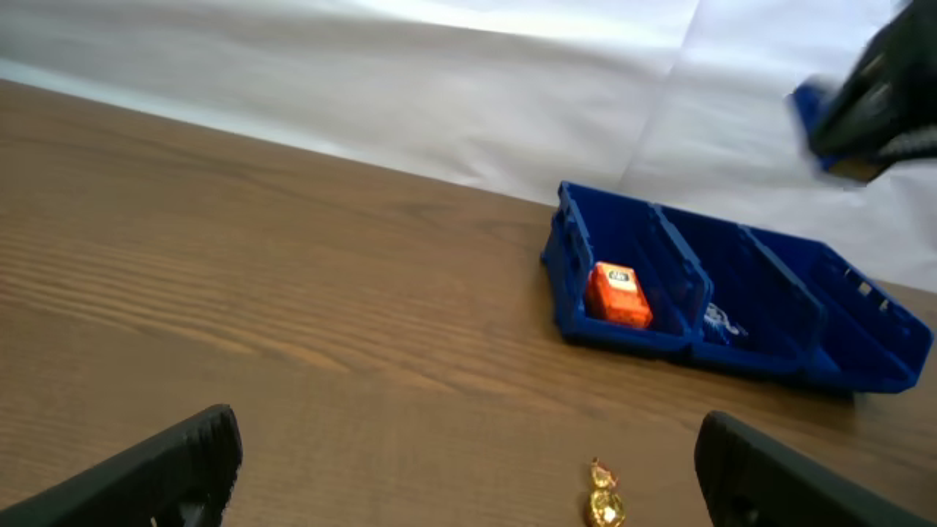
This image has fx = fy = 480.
is the orange pack over 8 cm wide
Write 1 for yes and 0 for no. 0
How much distance separates the camera from the orange pack? In this image, the depth of the orange pack is roughly 39 cm.
Report the depth value at the white sheet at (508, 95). The estimated depth of the white sheet from the camera is 54 cm.
Q: distance between the white sheet at (508, 95) and the orange pack at (617, 300)? The segment joining the white sheet at (508, 95) and the orange pack at (617, 300) has a length of 28 cm.
